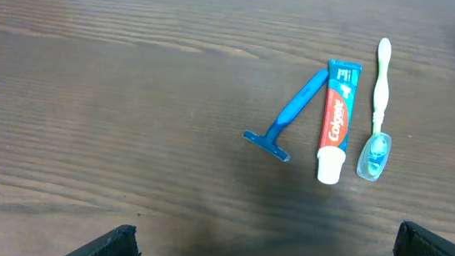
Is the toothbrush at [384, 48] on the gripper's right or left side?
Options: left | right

right

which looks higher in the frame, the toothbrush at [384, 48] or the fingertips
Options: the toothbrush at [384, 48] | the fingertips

the toothbrush at [384, 48]

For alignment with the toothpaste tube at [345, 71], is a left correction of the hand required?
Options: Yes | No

No

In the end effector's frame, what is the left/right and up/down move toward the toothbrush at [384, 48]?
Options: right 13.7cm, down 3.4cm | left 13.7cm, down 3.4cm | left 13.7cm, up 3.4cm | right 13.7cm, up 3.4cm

right 13.7cm, up 3.4cm

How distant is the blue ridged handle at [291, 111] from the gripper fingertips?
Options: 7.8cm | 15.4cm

15.4cm

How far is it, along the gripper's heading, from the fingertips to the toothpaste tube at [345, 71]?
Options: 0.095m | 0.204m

0.204m

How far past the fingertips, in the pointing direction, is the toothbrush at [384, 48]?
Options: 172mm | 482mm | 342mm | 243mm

243mm

